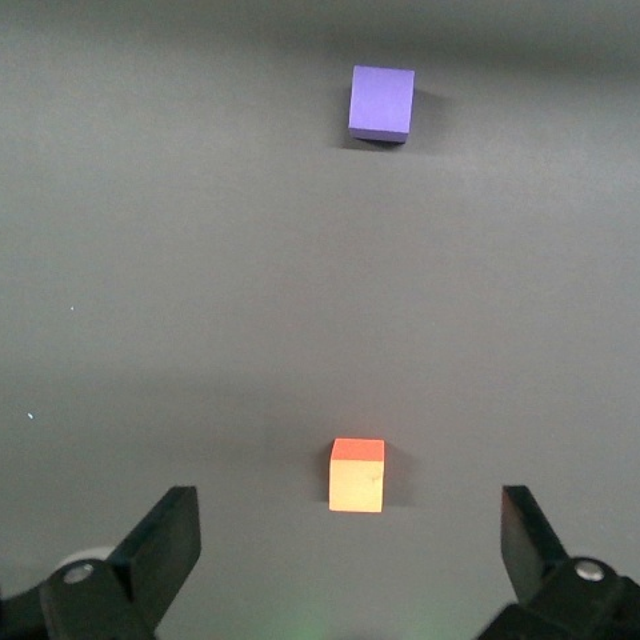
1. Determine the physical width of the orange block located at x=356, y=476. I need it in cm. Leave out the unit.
6.3
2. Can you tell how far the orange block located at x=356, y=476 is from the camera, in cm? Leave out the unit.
58.0
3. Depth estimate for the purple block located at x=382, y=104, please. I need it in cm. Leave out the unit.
51.8
